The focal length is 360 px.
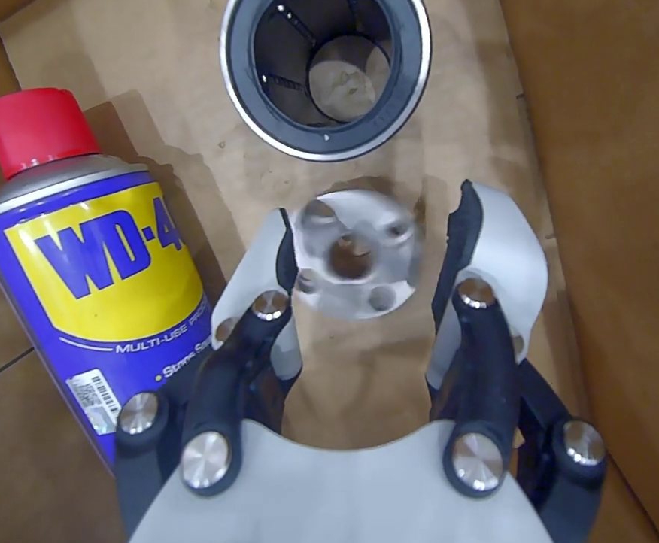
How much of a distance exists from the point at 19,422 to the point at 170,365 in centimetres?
6.1

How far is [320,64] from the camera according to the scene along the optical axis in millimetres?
139

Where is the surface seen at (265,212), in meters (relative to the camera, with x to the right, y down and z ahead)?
(-0.032, -0.027, 0.169)

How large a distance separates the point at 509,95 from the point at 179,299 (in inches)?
6.08

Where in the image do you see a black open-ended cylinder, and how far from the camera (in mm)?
[326, 49], 136 mm

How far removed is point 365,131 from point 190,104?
0.108 metres

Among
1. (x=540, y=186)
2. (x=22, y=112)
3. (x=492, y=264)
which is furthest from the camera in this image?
(x=540, y=186)

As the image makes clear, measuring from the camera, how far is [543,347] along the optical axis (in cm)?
17.5

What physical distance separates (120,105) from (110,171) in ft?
0.171

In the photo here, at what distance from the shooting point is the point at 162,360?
141 mm

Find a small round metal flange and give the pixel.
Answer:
(356, 262)

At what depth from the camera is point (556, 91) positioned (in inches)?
4.09

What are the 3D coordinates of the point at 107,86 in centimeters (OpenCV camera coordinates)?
(-10.3, -8.3, 15.6)

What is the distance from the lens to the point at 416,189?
0.154 m

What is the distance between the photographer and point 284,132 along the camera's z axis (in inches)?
3.42

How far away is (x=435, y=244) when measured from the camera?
0.531ft

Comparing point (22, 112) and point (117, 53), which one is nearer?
point (22, 112)

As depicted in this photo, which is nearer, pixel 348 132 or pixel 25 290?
pixel 348 132

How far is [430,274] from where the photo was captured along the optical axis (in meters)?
0.168
